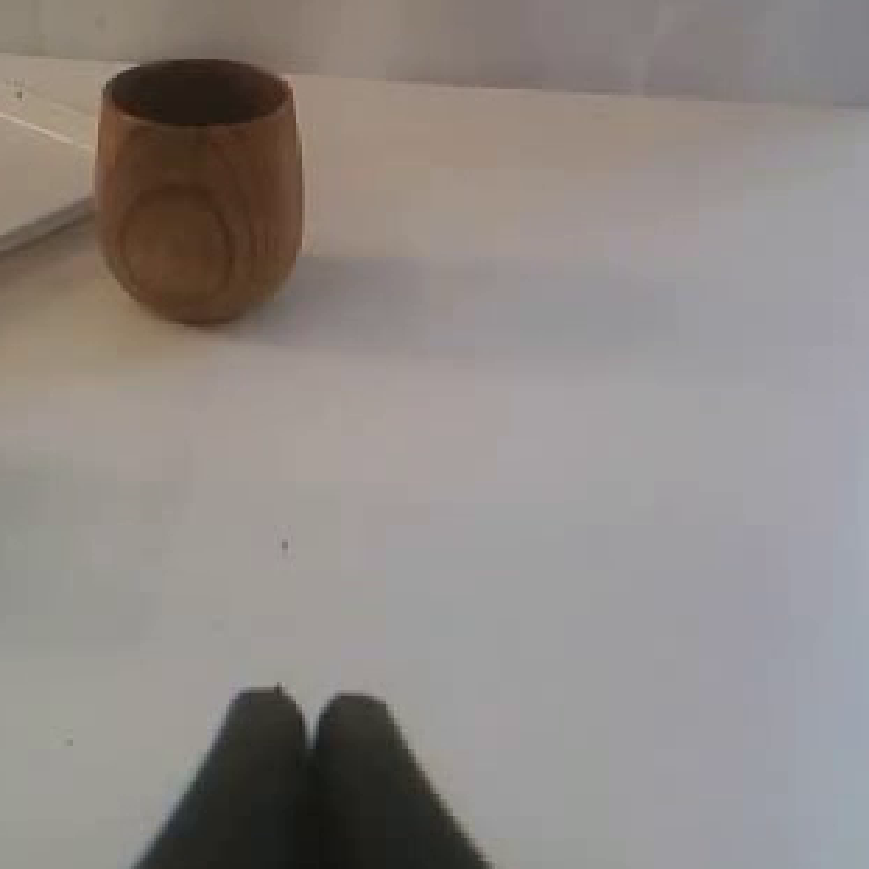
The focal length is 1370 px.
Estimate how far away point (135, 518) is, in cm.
40.5
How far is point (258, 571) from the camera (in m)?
0.387
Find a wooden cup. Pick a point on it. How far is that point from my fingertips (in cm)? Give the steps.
Where the fingertips would meet: at (310, 851), depth ≈ 12.0 cm
Wooden cup: at (199, 149), depth ≈ 45.8 cm
Ahead = object depth − fingertip depth = 45.8 − 12.0 = 33.8 cm
Right of the fingertips ≈ -3.2 cm
Down from the fingertips ≈ -13.8 cm
Distance = √(ahead² + right² + down²) = √(33.8² + (-3.2)² + (-13.8)²) = 36.6 cm
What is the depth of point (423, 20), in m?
0.692
